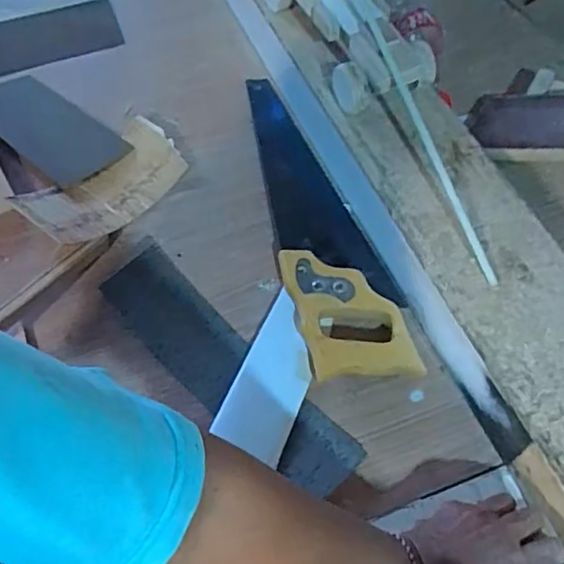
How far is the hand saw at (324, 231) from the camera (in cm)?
58.2
